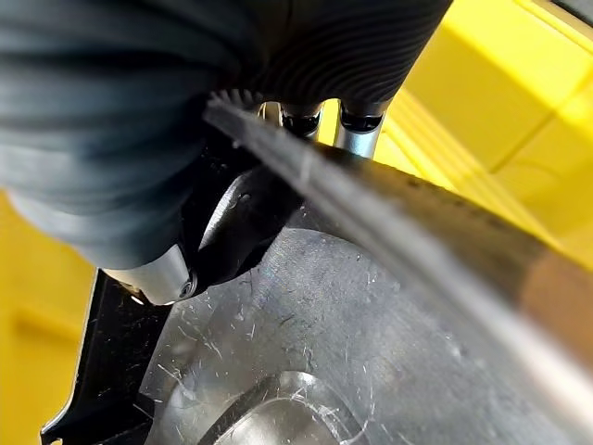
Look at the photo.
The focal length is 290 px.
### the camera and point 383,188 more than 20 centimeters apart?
no

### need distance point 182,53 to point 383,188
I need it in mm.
64 millimeters

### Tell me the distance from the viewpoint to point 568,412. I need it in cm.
8.5 centimeters

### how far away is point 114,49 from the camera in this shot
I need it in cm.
4.2 centimeters

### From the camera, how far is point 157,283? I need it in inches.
3.8 inches

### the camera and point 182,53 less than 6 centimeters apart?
yes

